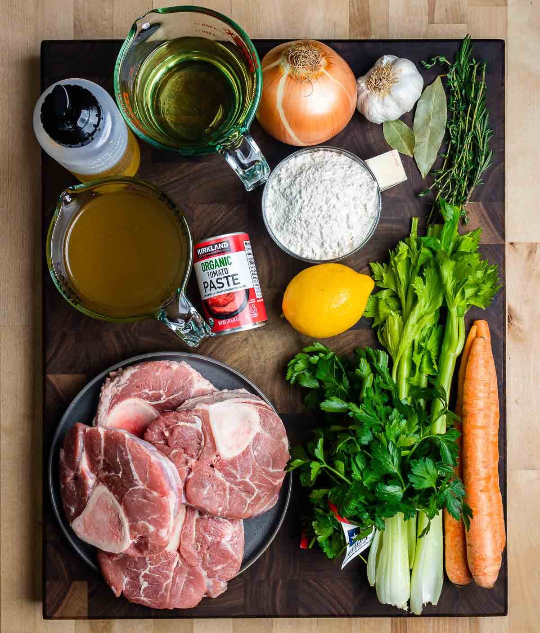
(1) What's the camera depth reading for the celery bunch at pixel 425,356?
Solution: Looks like 77.3 cm.
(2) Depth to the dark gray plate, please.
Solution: The camera is 77.6 cm from the dark gray plate.
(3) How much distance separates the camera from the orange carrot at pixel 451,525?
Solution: Roughly 78.3 cm.
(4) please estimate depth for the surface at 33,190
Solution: 80.8 cm, roughly.
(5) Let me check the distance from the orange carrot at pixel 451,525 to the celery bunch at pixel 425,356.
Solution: 15.7 cm
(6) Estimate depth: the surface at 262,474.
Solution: 75.0 cm or so.
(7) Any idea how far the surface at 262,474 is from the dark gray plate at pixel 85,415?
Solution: Straight line: 17.0 cm.
